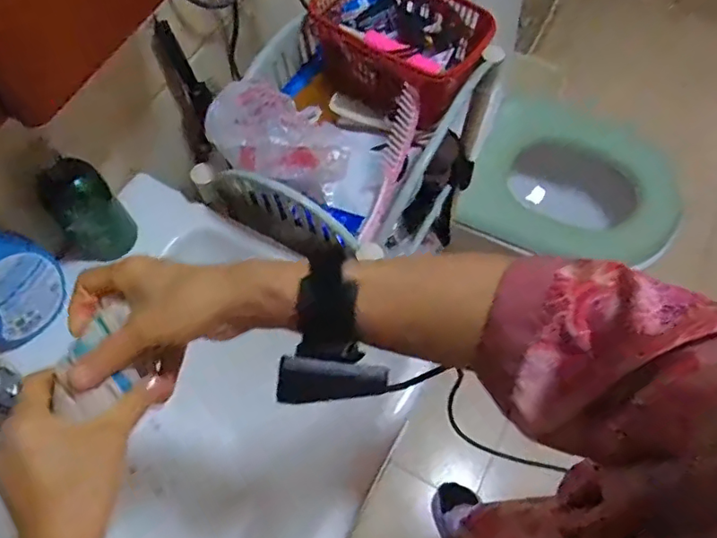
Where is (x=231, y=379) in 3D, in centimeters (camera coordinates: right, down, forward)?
(-16.6, 14.4, 71.5)

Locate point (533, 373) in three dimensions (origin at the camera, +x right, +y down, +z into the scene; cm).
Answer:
(9.9, 5.9, 32.0)

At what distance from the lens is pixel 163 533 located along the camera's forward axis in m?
0.65

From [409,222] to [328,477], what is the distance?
1.299 ft

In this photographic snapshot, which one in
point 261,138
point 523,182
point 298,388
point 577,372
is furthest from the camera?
point 523,182

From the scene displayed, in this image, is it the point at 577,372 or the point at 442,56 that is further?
the point at 442,56

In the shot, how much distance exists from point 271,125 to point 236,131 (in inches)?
1.79

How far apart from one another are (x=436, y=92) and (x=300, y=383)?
476 millimetres

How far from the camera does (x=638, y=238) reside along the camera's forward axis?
1.28 m

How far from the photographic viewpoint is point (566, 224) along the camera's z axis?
53.91 inches

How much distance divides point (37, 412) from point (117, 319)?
2.82 inches

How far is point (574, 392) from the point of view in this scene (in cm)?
30.3

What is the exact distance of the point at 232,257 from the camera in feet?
2.10

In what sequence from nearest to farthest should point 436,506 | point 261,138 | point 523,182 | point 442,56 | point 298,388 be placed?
1. point 298,388
2. point 261,138
3. point 442,56
4. point 436,506
5. point 523,182

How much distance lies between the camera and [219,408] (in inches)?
27.92

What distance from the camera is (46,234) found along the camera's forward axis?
59.4 cm

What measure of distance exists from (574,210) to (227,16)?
3.074 ft

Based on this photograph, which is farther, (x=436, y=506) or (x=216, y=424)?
(x=436, y=506)

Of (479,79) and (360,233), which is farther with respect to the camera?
(479,79)

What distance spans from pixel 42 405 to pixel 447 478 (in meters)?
1.12

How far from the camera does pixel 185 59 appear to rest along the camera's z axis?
0.68 m

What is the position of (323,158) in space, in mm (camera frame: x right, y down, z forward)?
(-38, -121, 601)

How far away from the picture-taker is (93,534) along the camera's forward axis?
301mm
